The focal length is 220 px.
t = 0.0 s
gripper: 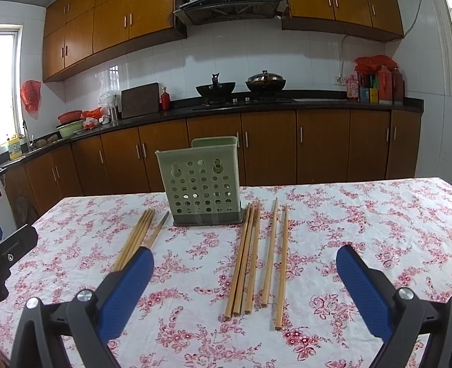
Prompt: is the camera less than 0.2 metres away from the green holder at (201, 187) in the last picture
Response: no

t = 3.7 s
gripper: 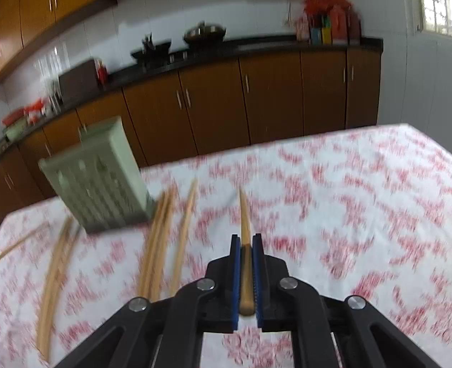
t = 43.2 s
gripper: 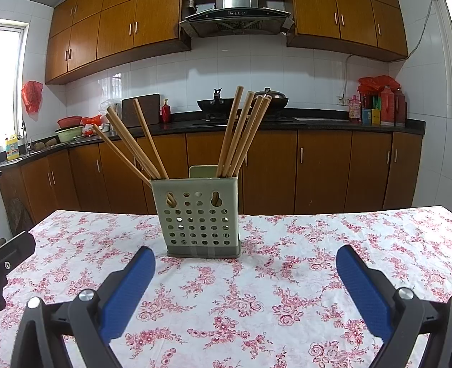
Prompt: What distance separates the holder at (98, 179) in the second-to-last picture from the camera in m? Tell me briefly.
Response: About 0.26 metres.

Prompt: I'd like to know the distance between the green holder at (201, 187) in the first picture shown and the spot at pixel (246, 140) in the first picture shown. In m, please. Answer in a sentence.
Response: I'd say 1.19 metres.

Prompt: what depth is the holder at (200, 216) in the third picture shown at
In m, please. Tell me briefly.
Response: Somewhere near 0.33 metres.

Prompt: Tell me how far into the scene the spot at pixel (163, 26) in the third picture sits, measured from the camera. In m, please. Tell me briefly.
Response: Roughly 1.38 metres.

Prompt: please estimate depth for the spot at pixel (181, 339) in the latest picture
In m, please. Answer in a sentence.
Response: Its depth is about 0.21 metres.

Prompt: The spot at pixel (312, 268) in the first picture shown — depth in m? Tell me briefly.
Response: 0.26 metres, roughly.

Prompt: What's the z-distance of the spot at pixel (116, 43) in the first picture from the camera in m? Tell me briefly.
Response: Roughly 1.44 metres from the viewpoint.

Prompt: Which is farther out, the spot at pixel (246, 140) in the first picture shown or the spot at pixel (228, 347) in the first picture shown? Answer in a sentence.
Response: The spot at pixel (246, 140) in the first picture shown lies farther out.

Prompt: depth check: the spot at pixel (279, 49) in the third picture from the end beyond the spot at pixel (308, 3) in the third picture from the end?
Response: yes

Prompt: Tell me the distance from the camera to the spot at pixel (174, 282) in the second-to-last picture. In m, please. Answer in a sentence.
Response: I'd say 0.22 metres.

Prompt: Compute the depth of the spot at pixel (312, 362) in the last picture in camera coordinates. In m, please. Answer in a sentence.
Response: I'd estimate 0.16 metres.

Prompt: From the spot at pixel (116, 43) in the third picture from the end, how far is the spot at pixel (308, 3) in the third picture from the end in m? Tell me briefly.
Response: Straight line: 1.62 metres.

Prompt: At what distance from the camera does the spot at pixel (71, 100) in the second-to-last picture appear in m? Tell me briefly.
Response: 1.52 metres or so.

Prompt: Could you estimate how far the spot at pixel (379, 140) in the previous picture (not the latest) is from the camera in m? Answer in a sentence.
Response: It's 0.39 metres away.

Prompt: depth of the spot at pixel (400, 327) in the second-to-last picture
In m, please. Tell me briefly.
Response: Estimated at 0.12 metres.

